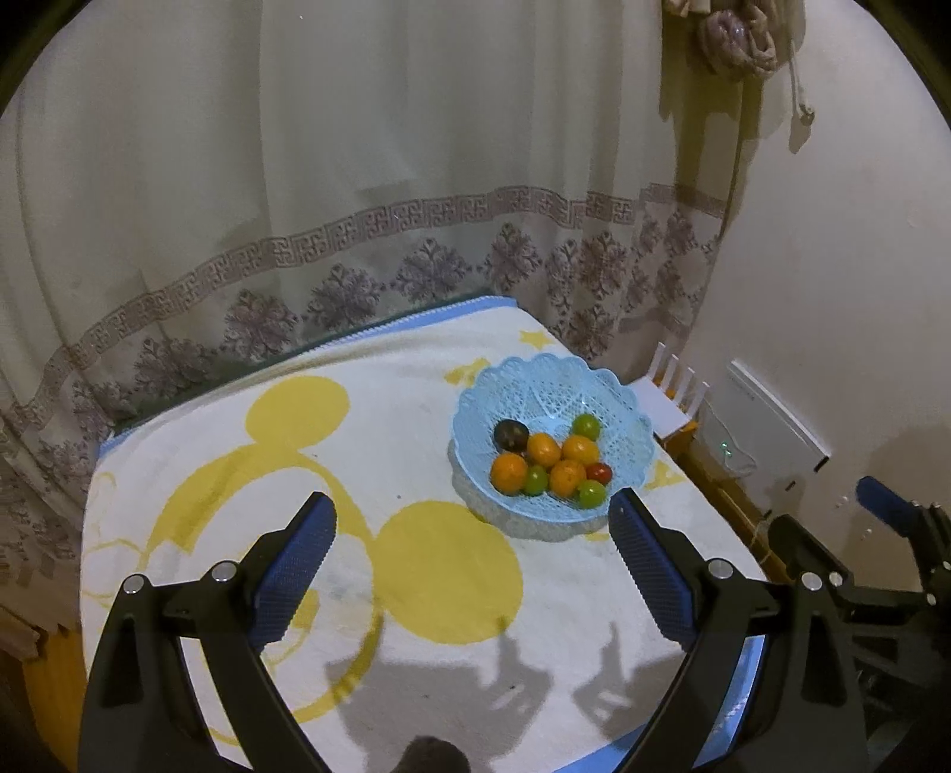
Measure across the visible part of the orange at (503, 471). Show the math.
True span ≈ 3.5 cm
Edges: (491, 467), (525, 479)
Span in the image = √((525 − 491)² + (479 − 467)²) = 36 px
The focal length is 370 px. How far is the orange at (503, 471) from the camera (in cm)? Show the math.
Distance = focal length × true span ÷ span in the image = 370 × 3.5 ÷ 36 = 36.0 cm
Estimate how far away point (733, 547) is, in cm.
30.1
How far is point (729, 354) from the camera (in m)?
0.864
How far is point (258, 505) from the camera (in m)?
0.352
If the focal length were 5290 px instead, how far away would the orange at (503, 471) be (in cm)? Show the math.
Distance = focal length × true span ÷ span in the image = 5290 × 3.5 ÷ 36 = 514.3 cm
